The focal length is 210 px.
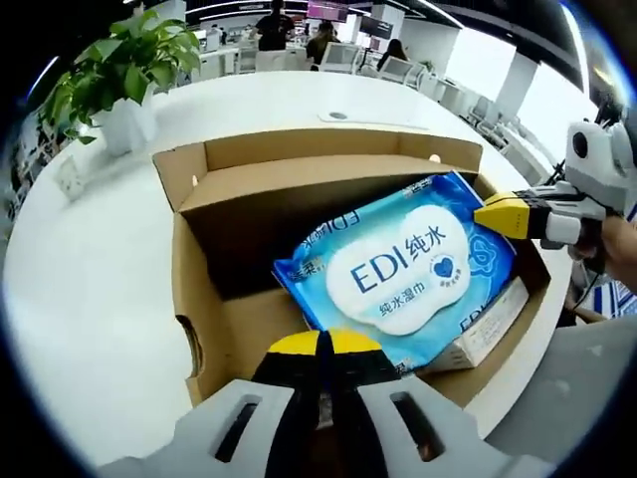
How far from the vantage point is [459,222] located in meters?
0.14

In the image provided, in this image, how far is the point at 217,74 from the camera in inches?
73.11

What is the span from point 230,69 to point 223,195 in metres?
3.27

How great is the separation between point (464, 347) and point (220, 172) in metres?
0.27

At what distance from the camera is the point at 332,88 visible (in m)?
0.57

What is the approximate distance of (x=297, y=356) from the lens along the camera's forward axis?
82 millimetres

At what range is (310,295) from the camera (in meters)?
0.13

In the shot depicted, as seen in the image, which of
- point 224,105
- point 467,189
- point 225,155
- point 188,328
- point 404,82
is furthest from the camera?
point 404,82

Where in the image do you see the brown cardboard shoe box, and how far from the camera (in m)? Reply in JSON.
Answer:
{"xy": [299, 199], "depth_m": 0.133}

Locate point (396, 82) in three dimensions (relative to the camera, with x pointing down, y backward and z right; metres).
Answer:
(-2.255, -2.326, 1.038)

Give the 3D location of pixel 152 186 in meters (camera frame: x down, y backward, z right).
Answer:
(-0.075, -0.227, -0.256)

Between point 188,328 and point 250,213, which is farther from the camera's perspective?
point 250,213

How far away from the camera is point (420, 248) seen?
135mm

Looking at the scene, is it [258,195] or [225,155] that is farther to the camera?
[225,155]

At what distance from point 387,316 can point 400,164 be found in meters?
0.15

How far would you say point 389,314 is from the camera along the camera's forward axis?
0.384ft

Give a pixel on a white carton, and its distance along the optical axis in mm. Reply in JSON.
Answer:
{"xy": [493, 323], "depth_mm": 114}

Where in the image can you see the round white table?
(90, 289)

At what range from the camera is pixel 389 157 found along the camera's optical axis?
0.871 ft

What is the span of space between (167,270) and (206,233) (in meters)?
0.10
